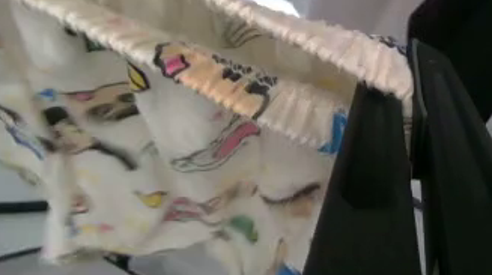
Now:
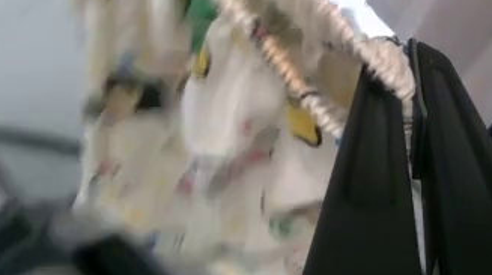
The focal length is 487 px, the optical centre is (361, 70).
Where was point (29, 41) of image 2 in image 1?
out of view
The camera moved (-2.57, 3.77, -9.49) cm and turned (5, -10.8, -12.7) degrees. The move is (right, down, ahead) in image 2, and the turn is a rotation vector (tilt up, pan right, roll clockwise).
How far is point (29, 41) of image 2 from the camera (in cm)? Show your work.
Same point in image 1: out of view, so can't triangulate
Estimated depth ≈ 111.7 cm
